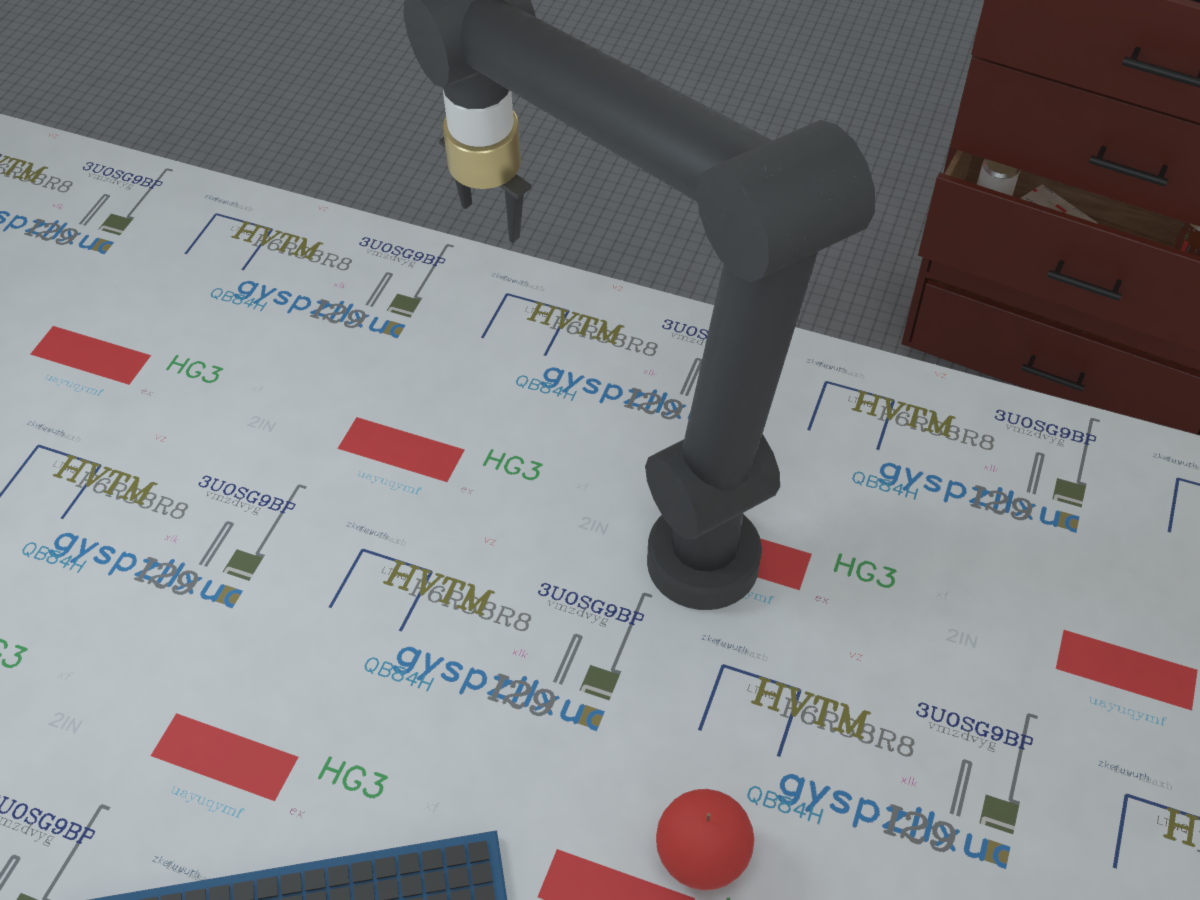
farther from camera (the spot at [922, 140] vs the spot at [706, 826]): the spot at [922, 140]
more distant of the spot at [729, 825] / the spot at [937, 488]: the spot at [937, 488]
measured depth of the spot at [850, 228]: 3.2 feet
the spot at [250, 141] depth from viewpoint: 9.5 feet
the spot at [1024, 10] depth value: 6.2 feet
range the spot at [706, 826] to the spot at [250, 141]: 6.8 feet
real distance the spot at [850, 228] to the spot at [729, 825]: 1.6 feet
